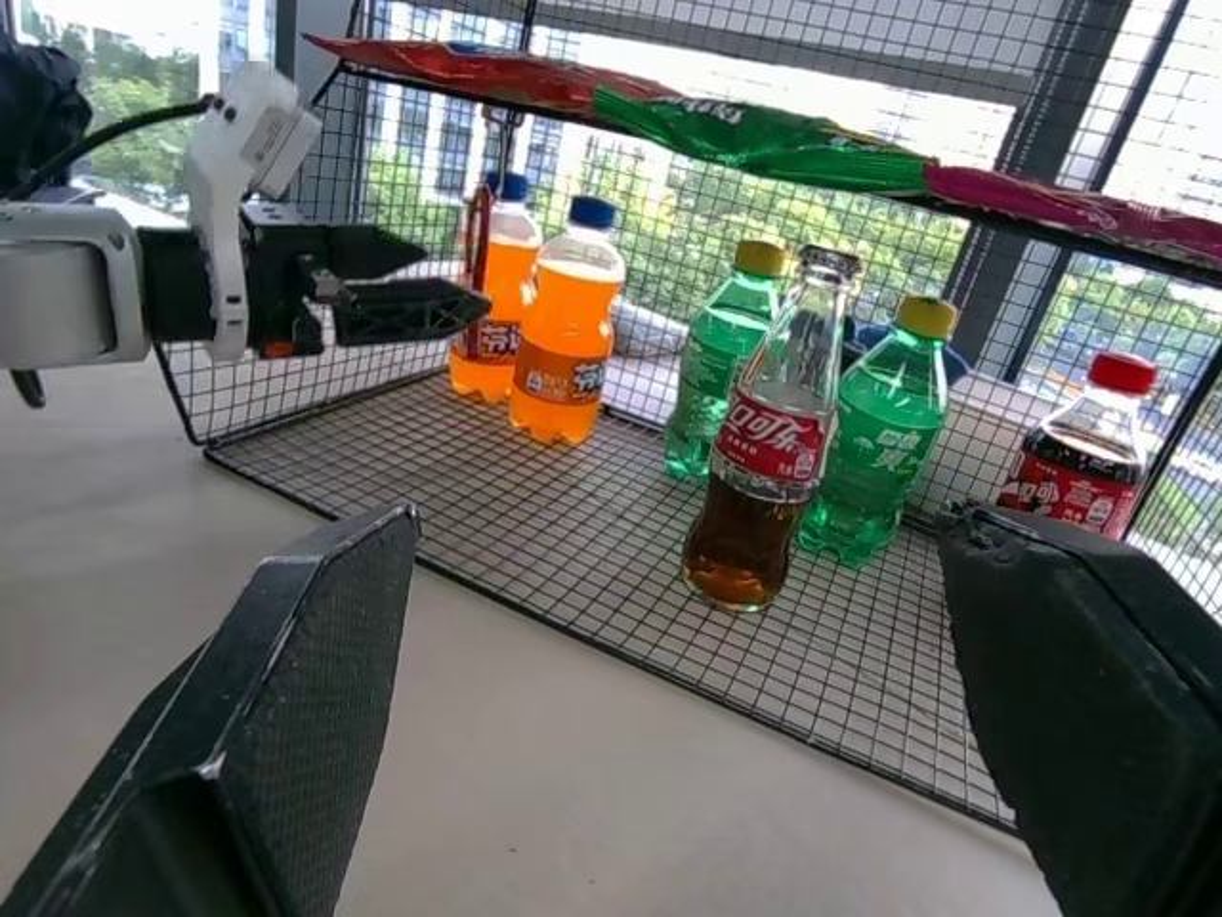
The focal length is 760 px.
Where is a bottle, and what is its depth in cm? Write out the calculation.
Position in the image: (766, 463)
Endpoints: (722, 609), (830, 250)
Apparent size = sqrt((830 - 722)^2 + (609 - 250)^2) = 375 px
True size ≈ 17.6 cm
Distance from the camera = focal length * true size / apparent size = 760 * 17.6 / 375 = 35.7 cm
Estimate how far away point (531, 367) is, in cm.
47.7
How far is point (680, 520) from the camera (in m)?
0.448
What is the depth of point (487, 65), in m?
0.340
